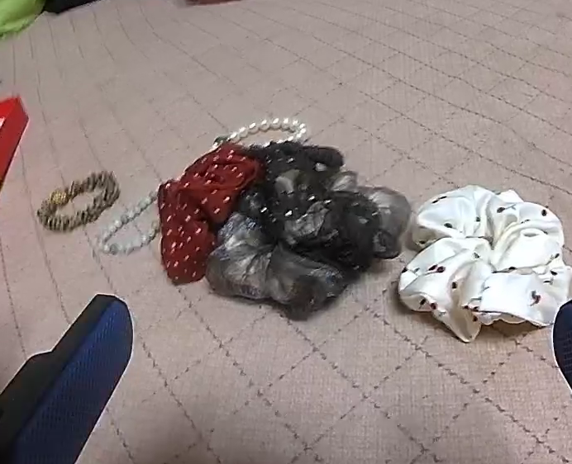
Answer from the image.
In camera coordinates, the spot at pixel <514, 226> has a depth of 227mm.
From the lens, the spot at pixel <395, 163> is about 328mm away.
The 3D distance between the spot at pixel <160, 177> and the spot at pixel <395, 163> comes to 170mm.
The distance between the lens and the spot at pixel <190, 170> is 302mm.
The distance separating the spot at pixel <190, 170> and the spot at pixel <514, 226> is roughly 187mm.
